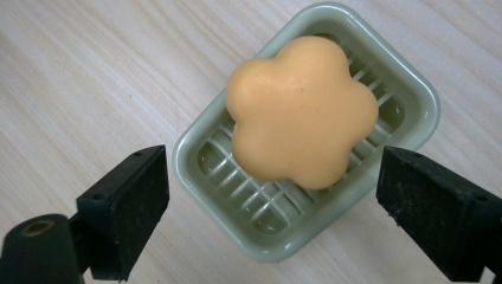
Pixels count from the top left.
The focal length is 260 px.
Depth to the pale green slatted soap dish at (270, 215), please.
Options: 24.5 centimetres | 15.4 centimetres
15.4 centimetres

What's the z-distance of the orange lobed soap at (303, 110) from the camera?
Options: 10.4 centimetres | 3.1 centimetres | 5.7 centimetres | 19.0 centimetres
10.4 centimetres

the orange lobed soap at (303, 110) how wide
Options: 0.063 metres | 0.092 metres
0.063 metres

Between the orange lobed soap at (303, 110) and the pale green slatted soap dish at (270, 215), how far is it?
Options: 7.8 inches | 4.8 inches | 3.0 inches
3.0 inches

